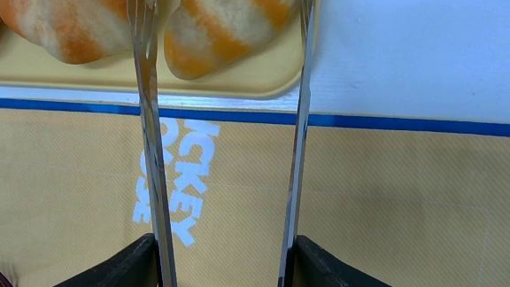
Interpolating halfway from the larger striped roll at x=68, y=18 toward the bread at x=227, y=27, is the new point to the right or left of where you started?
right

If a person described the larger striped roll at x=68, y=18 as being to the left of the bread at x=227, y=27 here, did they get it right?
yes

